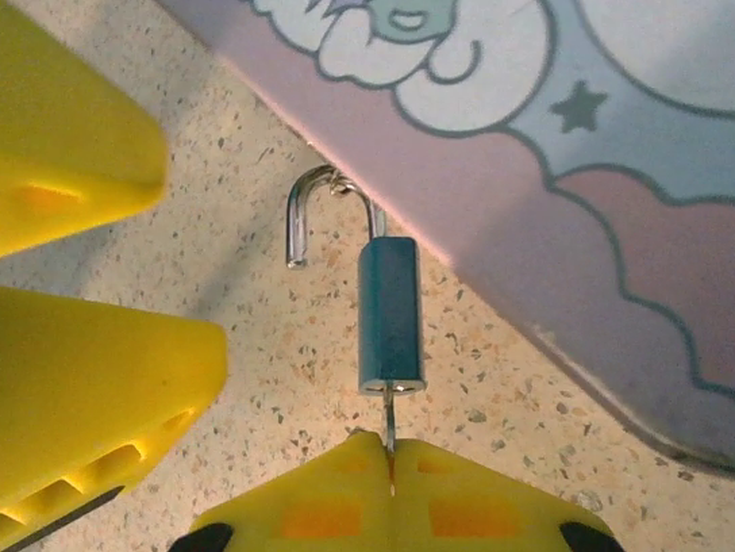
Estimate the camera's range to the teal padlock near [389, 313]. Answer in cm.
9.0 cm
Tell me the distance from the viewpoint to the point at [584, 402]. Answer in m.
0.118 m
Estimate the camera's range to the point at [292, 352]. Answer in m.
0.165 m
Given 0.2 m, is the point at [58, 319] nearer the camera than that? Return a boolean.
true
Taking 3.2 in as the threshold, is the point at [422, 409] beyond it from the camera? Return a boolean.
true
